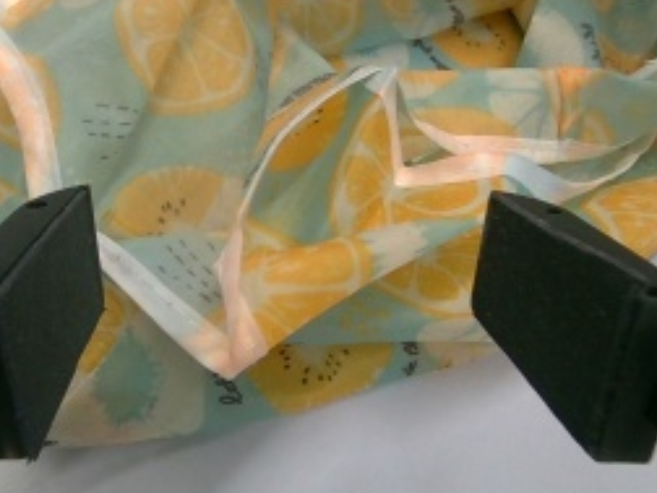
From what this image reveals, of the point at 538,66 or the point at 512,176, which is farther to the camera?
the point at 538,66

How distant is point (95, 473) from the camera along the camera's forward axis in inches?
5.42

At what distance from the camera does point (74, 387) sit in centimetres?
12.2

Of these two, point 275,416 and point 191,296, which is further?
point 275,416

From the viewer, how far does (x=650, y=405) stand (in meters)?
0.08

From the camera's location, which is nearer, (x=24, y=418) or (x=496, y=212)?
(x=24, y=418)

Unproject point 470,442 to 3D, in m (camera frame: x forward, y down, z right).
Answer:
(0.179, 0.059, 0.042)

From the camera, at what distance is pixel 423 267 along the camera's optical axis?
6.11 inches

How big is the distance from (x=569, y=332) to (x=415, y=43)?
0.613ft

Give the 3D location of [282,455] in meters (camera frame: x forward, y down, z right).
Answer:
(0.157, 0.058, -0.013)

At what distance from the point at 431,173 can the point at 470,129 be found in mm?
35

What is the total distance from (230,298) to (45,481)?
75mm

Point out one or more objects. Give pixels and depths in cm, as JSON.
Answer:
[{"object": "lemon-print cloth", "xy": [374, 123], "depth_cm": 13.3}]

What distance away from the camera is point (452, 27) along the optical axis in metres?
0.26

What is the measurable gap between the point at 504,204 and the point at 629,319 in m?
0.03

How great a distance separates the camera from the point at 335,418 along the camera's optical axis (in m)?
0.17

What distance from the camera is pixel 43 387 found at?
0.08 metres

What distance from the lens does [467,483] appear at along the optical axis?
173 mm
